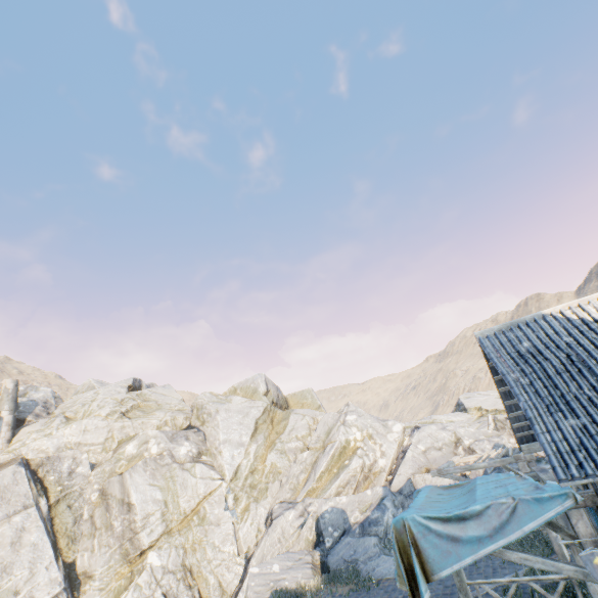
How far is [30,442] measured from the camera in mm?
24186

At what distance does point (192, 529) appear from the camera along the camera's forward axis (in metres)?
20.6

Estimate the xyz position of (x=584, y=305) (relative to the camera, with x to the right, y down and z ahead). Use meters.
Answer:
(6.58, 0.16, 7.32)

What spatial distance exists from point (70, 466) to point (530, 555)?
2870cm

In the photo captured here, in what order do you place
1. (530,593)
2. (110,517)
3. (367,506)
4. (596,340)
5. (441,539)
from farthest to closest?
(110,517) > (367,506) > (530,593) > (596,340) > (441,539)

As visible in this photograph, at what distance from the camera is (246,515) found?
20783mm

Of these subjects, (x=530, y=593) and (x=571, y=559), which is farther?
(x=571, y=559)

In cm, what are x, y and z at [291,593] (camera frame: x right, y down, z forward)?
(-24, 1107, 1225)

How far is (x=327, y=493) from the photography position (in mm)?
18665

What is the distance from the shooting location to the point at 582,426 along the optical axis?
17.6 feet

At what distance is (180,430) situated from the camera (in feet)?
86.2

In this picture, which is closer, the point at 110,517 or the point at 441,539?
the point at 441,539

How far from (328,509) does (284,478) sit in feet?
19.2

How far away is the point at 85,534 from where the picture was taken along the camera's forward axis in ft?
69.9

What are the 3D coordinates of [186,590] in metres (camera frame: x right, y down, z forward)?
(-6.23, 16.29, 18.40)

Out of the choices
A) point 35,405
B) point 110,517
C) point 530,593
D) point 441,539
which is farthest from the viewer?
point 35,405

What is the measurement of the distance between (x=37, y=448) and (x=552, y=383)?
102ft

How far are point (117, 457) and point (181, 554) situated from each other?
890 centimetres

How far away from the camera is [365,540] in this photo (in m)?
14.3

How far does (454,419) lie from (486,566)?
18.3 metres

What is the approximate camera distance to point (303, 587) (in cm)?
1258

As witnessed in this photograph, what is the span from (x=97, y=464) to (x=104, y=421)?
120 inches

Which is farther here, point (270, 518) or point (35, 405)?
point (35, 405)
